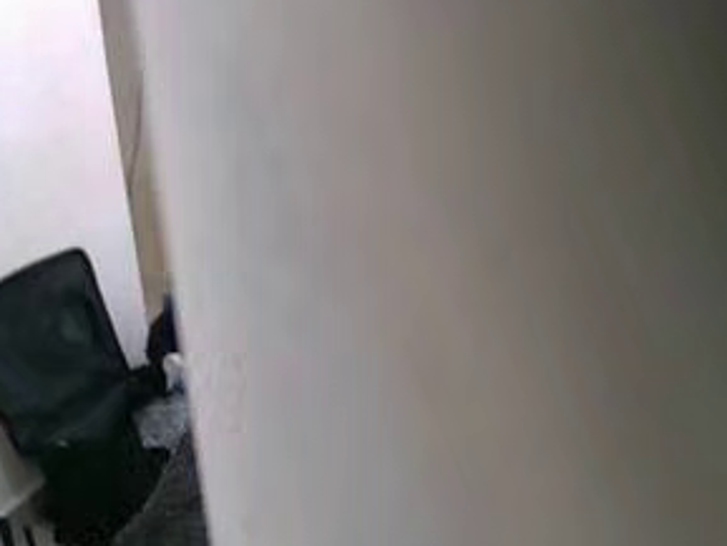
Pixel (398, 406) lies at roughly 6 centimetres from the camera.
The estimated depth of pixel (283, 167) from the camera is 6 centimetres.
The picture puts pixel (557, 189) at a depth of 5 centimetres.
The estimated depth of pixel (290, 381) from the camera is 6 centimetres.
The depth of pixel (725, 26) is 5 centimetres.
